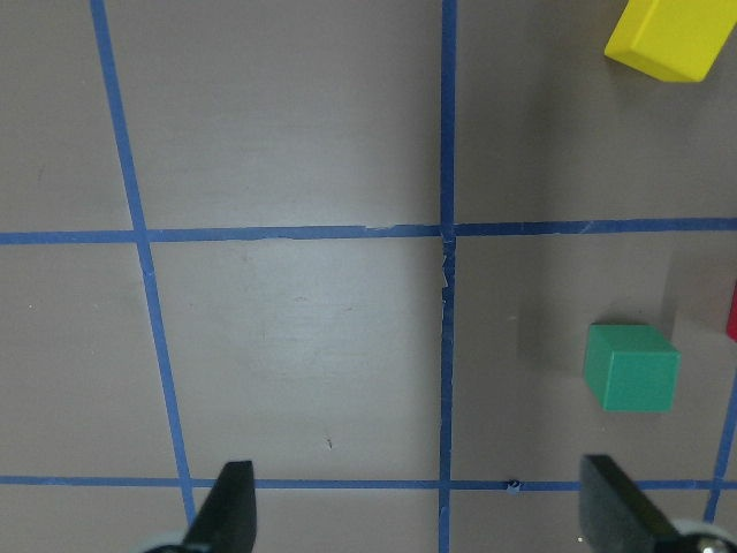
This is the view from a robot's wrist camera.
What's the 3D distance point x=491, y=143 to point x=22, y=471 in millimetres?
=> 519 millimeters
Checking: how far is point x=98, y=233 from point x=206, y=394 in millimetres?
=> 161 millimeters
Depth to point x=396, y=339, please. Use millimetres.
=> 440 millimeters
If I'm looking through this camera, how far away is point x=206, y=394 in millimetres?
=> 467 millimeters
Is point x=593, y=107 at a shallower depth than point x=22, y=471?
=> Yep
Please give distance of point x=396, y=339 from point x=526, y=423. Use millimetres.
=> 137 millimeters
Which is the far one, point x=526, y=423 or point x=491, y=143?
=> Point x=526, y=423
